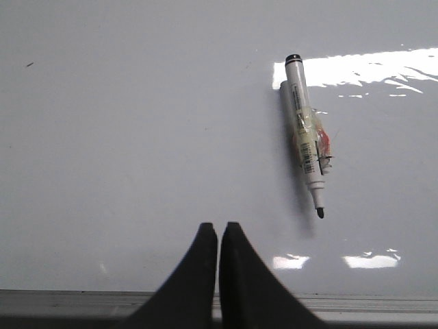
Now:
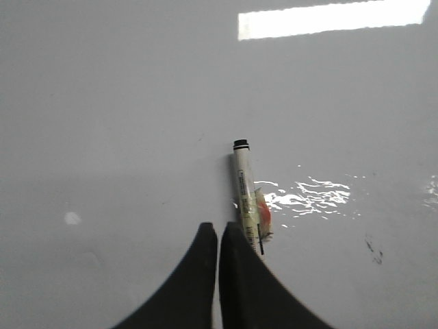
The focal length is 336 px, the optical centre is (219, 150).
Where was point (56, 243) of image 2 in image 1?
[89, 167]
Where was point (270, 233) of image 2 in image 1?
[329, 157]
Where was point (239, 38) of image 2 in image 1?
out of view
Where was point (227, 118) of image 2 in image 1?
[277, 46]
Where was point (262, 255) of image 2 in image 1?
[321, 175]
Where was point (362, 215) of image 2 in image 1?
out of view
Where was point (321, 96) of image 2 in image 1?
[381, 24]
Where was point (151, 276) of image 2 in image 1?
[190, 206]
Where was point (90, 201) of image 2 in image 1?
[128, 126]
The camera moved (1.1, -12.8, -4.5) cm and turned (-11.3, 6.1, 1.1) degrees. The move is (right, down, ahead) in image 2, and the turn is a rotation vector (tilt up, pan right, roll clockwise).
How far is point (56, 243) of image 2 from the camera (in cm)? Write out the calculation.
Same point in image 1: (89, 167)
Lens distortion: small
Corrected for the turn = (89, 167) rotated by (11.3, -6.1, -1.1) degrees = (44, 103)
Parallax in y = 103 − 243 = -140 px
Pixels from centre = 103 − 150 = -47 px
Depth = (focal length × move down − pixels from centre × move ahead) / parallax = (336 × (-12.8) − (-47) × (-4.5)) / (-140) = (-4300.8 − 211.5) / (-140) = -4512.3 / (-140) = 32.2 cm
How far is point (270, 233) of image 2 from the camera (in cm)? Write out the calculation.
Same point in image 1: (329, 157)
Lens distortion: small
Corrected for the turn = (329, 157) rotated by (11.3, -6.1, -1.1) degrees = (291, 89)
Parallax in y = 89 − 233 = -144 px
Pixels from centre = 89 − 150 = -61 px
Depth = (focal length × move down − pixels from centre × move ahead) / parallax = (336 × (-12.8) − (-61) × (-4.5)) / (-144) = (-4300.8 − 274.5) / (-144) = -4575.3 / (-144) = 31.8 cm
